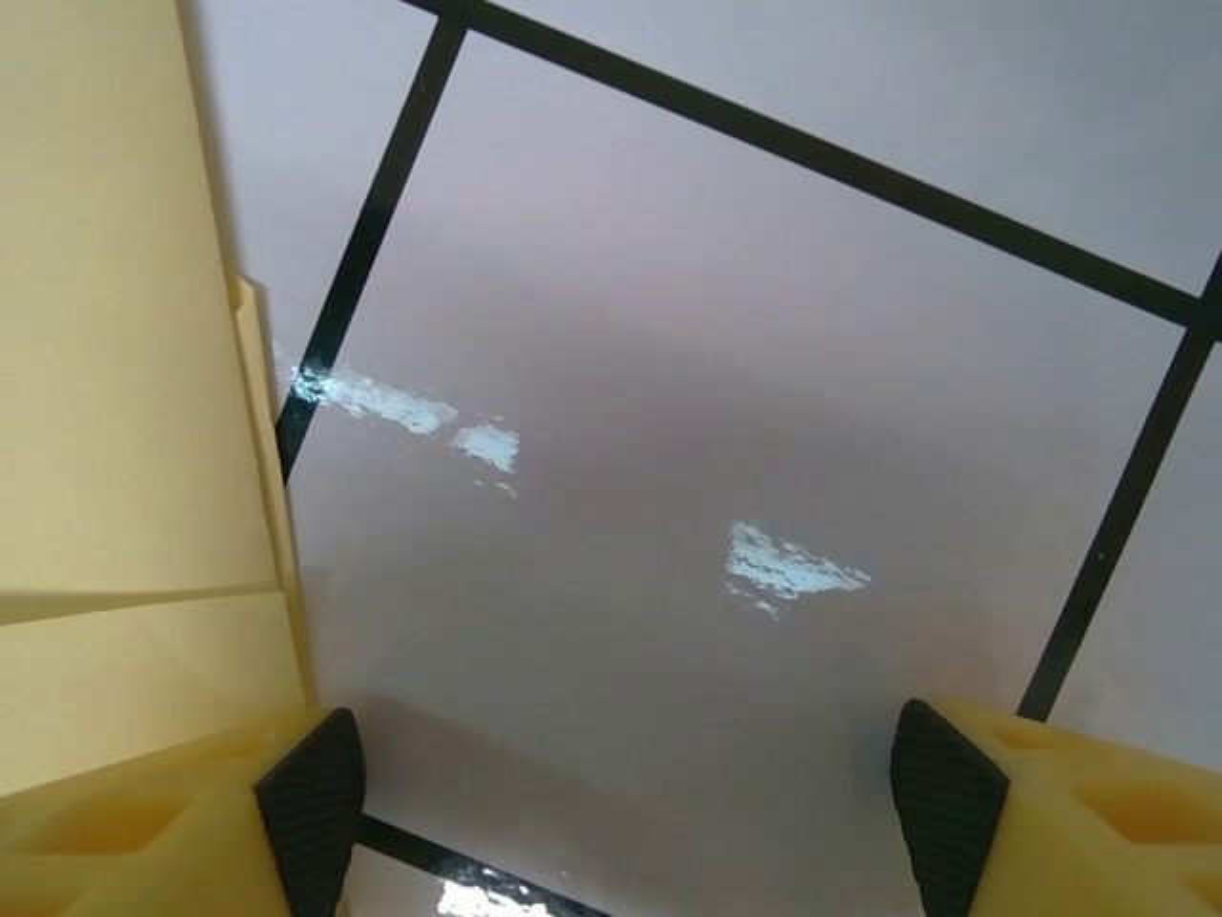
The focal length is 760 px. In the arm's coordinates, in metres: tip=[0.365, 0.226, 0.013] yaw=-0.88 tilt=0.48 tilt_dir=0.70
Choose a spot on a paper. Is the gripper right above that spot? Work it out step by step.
Paper: at (115, 383)
Going straight down, the gripper lands at: (627, 740)
Gap right in the image ≈ -0.063 m
Gap up in the image ≈ 0.046 m
Image right, in the arm's axes = (cos(yaw), sin(yaw)) = (cos(-0.88), sin(-0.88)) = (0.637, -0.771)
Image up, in the arm's axes = (-sin(yaw), cos(yaw)) = (0.771, 0.637)
Move = gap right * image right + gap up * image up = -0.063 * (0.637, -0.771) + 0.046 * (0.771, 0.637) = (-0.005, 0.078) m
New position = tip + move = (0.365, 0.226) + (-0.005, 0.078) = (0.360, 0.304) m
Length of the move = sqrt((-0.005)^2 + 0.078^2) = 0.078 m
Lined up (within 0.02 m)? 0.078 >= 0.02, so no
